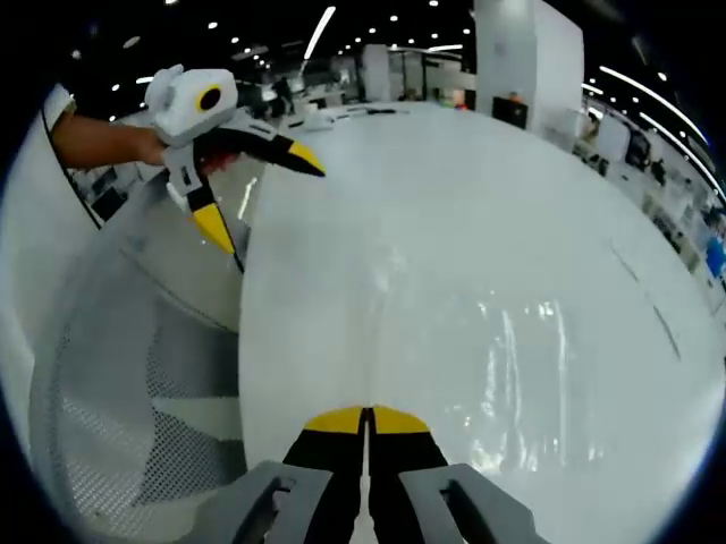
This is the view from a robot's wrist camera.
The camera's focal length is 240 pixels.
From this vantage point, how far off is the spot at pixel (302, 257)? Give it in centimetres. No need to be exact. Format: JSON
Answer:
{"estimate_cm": 25}
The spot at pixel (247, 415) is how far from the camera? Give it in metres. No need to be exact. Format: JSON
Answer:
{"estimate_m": 0.14}
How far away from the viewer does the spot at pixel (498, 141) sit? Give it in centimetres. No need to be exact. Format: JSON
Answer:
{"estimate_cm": 44}
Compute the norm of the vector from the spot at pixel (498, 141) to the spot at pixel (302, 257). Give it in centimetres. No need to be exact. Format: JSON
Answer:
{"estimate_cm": 55}
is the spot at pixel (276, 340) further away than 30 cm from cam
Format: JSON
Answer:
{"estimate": false}
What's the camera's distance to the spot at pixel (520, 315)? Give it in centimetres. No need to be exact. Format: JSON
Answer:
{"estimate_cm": 17}
